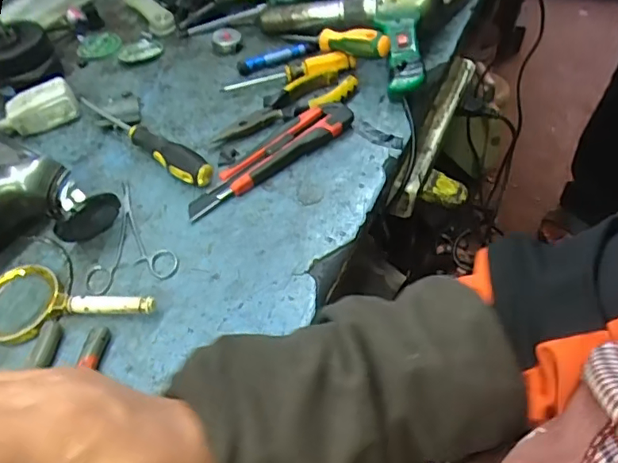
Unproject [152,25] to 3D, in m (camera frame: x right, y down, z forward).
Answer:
(-0.197, -0.260, 0.673)

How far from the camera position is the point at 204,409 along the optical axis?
10.00 inches

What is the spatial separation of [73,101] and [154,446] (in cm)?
45.6

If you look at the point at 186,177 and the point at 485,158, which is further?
the point at 485,158

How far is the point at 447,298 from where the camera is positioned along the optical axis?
1.067ft

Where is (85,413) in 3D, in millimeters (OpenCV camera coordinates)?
(-89, 72, 209)

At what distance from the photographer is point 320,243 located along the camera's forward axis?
44.7 cm

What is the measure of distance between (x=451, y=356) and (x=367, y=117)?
0.314 metres

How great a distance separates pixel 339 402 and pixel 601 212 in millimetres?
1393

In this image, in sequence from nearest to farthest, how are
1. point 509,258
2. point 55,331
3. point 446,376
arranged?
point 446,376
point 509,258
point 55,331

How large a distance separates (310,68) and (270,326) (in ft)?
1.006

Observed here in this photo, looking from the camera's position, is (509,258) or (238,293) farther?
(238,293)

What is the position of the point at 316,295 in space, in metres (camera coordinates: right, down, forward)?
(0.006, 0.050, 0.417)

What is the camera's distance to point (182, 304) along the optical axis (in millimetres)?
422

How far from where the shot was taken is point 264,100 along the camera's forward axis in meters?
0.549

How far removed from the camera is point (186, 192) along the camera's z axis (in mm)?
498

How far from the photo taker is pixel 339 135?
52.7 centimetres

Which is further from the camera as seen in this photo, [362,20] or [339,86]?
[362,20]

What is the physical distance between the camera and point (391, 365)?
0.925ft

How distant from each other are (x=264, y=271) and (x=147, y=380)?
0.399 ft

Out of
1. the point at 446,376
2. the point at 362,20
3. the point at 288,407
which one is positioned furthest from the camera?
the point at 362,20

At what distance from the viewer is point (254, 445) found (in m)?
0.242

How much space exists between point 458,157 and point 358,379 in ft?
4.003
